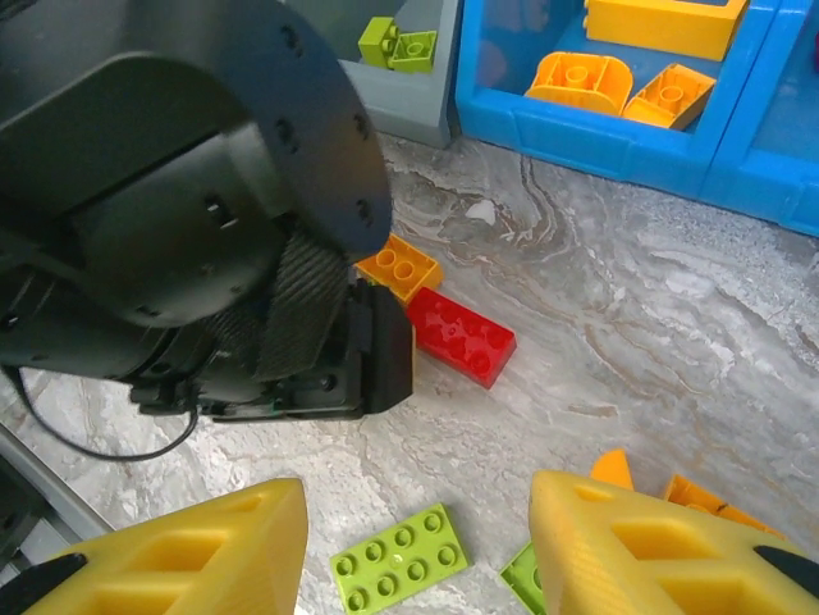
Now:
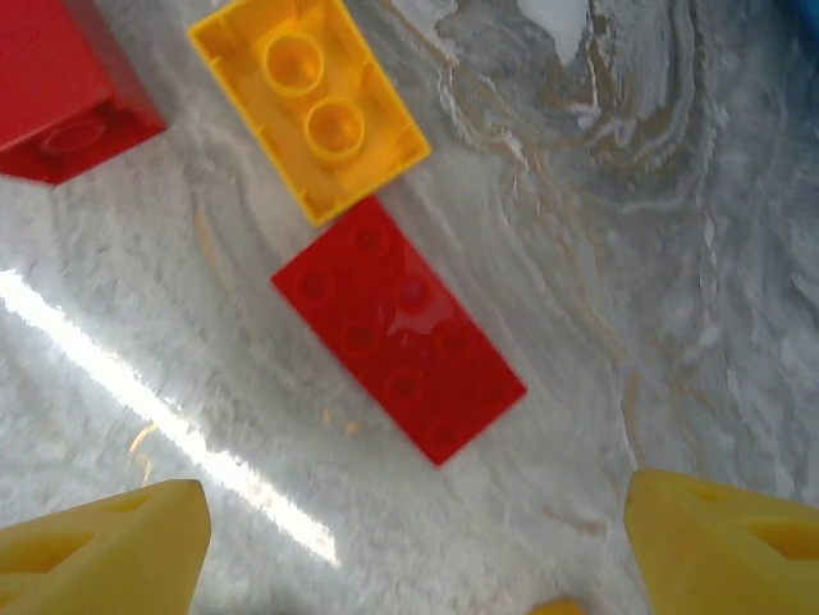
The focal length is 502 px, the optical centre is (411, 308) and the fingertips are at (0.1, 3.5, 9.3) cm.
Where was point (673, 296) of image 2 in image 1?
[588, 284]
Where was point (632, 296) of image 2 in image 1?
[566, 292]
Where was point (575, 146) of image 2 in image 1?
[509, 248]
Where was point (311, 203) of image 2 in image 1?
[401, 293]
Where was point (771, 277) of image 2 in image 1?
[637, 257]
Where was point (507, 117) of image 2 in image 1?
[476, 250]
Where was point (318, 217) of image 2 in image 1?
[404, 296]
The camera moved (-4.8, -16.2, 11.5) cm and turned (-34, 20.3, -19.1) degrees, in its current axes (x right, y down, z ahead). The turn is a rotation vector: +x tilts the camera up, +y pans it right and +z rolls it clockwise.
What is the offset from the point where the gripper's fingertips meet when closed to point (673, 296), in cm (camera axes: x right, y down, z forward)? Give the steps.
Same point in image 1: (588, 284)
Lens distortion: small
With the camera's turn undone = (588, 284) rotated by (34, -20.3, 19.1) degrees = (470, -5)
Parallax in y = -5 - 296 = -301 px
Pixels from centre = -5 - 308 = -313 px
Depth = (focal length × move down - pixels from centre × move ahead) / parallax = (502 × (-16.2) - (-313) × 11.5) / (-301) = (-8132.4 - (-3599.5)) / (-301) = -4532.9 / (-301) = 15.1 cm
Right of the camera = (x - centre x) × depth / focal length = (673 - 411) × 15.1 / 502 = 7.9 cm
Down from the camera = (y - centre y) × depth / focal length = (296 - 308) × 15.1 / 502 = -0.4 cm
Offset = (right, down, depth) - fingertips = (7.9, -0.4, 15.1) - (0.1, 3.5, 9.3) = (7.8, -3.9, 5.8) cm
Is that point where the fingertips would close? no
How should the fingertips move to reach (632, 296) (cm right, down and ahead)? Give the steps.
Same point in image 1: (566, 292)
Lens distortion: small
With the camera's turn undone = (566, 292) rotated by (34, -20.3, 19.1) degrees = (445, -7)
Parallax in y = -7 - 296 = -303 px
Pixels from centre = -7 - 308 = -315 px
Depth = (focal length × move down - pixels from centre × move ahead) / parallax = (502 × (-16.2) - (-315) × 11.5) / (-303) = (-8132.4 - (-3622.5)) / (-303) = -4509.9 / (-303) = 14.9 cm
Right of the camera = (x - centre x) × depth / focal length = (632 - 411) × 14.9 / 502 = 6.6 cm
Down from the camera = (y - centre y) × depth / focal length = (296 - 308) × 14.9 / 502 = -0.4 cm
Offset = (right, down, depth) - fingertips = (6.6, -0.4, 14.9) - (0.1, 3.5, 9.3) = (6.5, -3.9, 5.6) cm
Is that point where the fingertips would close? no
